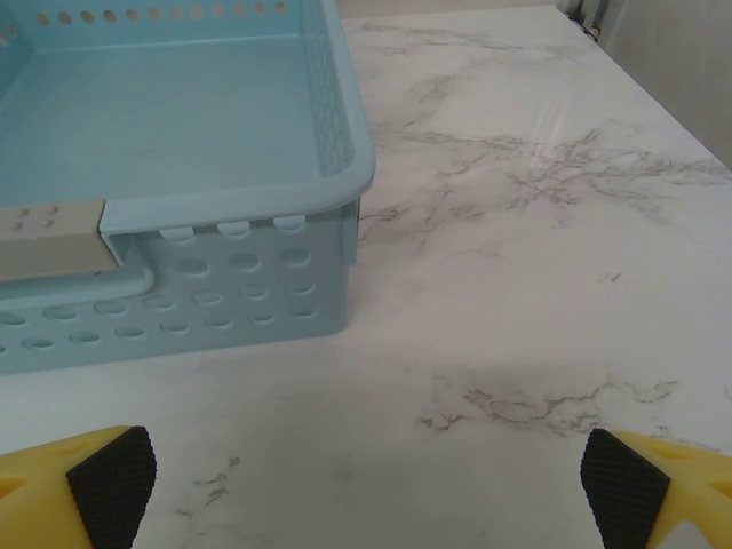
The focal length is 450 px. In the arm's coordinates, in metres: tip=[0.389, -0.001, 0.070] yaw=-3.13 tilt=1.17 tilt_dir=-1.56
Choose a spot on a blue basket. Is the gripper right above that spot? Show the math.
Blue basket: pixel (207, 117)
Spot straight below the gripper: (369, 520)
Gap right in the image ≈ -0.098 m
Gap up in the image ≈ 0.213 m
Image right, in the arm's axes = (cos(yaw), sin(yaw)) = (cos(-3.13), sin(-3.13)) = (-1.000, -0.012)
Image up, in the arm's axes = (-sin(yaw), cos(yaw)) = (0.012, -1.000)
Move = gap right * image right + gap up * image up = -0.098 * (-1.000, -0.012) + 0.213 * (0.012, -1.000) = (0.101, -0.212) m
Goal = tip + move = (0.389, -0.001) + (0.101, -0.212) = (0.490, -0.213) m
Length of the move = sqrt(0.101^2 + (-0.212)^2) = 0.235 m
Lined up (within 0.02 m)? 0.235 >= 0.02, so no
